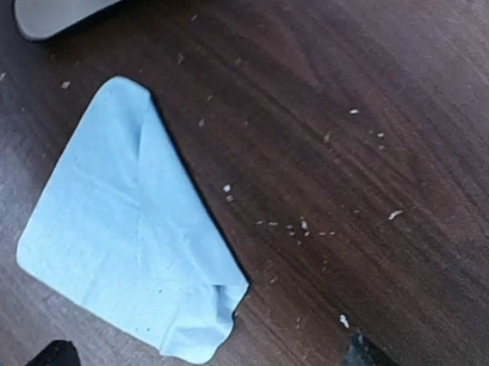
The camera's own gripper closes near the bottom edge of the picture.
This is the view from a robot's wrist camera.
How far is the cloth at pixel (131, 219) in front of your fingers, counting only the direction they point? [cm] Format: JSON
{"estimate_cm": 12.9}

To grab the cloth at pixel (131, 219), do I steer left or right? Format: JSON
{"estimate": "left"}

